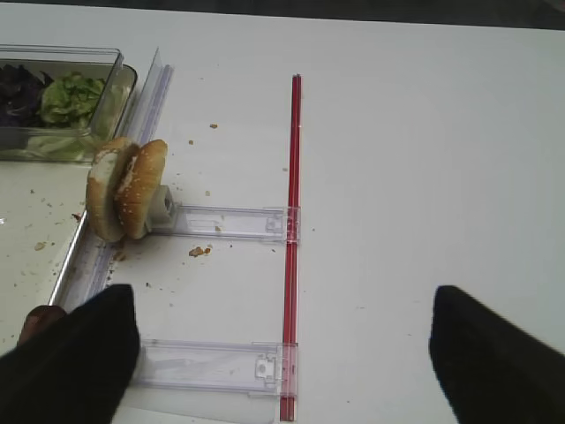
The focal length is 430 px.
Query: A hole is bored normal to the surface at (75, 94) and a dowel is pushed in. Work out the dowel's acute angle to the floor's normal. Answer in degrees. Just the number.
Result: 16
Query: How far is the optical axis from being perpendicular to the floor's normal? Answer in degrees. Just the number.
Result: 54
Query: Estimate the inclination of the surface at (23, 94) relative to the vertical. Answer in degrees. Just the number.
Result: 77
